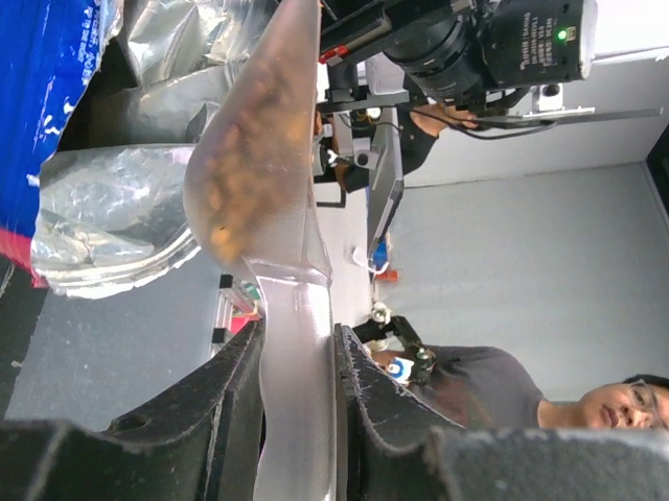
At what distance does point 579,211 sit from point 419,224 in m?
1.115

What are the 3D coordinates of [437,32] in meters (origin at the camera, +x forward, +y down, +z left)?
(0.273, -0.132, -0.062)

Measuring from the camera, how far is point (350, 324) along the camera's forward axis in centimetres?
294.9

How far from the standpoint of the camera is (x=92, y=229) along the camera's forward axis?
0.656 feet

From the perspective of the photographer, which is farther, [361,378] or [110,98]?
[110,98]

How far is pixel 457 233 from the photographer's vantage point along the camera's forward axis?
11.005ft

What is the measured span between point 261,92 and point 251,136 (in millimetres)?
13

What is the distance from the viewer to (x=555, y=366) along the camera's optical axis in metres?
2.816

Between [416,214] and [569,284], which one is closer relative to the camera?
[569,284]

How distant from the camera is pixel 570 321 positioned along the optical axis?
290.7 cm

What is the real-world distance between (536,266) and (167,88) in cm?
322.7

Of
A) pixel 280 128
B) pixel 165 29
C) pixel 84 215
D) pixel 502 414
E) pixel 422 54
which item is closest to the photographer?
pixel 280 128

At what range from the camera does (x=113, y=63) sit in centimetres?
25.6

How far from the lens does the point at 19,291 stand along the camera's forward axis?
412 millimetres

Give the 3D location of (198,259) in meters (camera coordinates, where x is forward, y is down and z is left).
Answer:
(0.799, 0.016, 0.245)

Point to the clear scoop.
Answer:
[262,177]

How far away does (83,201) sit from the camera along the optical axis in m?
0.200

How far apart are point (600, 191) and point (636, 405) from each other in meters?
2.771
